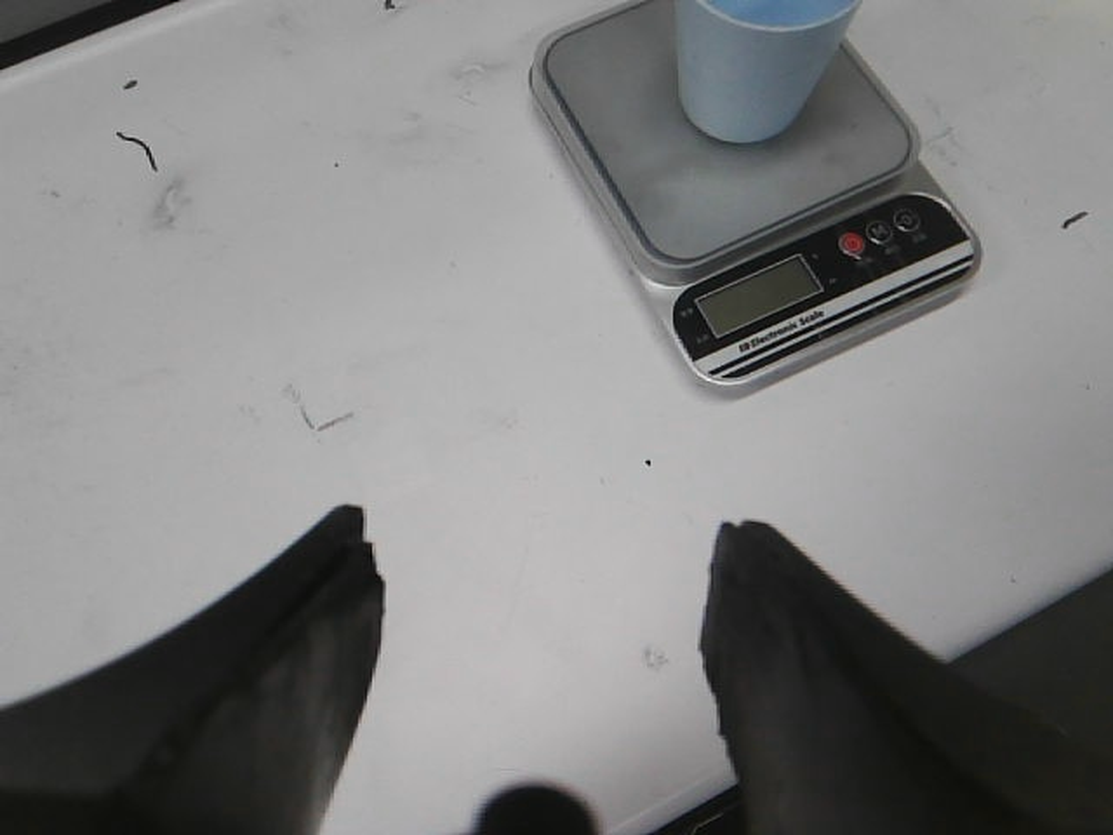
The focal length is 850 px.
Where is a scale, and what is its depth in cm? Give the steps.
Pixel: (793, 244)
Edge pixels: (622, 240), (885, 90)
Size in the image = sqrt((885 - 622)^2 + (240 - 90)^2) = 303 px
Physical size: about 14.5 cm
Depth = focal length * physical size / size in the image = 850 * 14.5 / 303 = 40.7 cm
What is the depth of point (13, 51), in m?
0.475
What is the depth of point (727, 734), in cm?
11.3
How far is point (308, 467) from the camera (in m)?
0.379
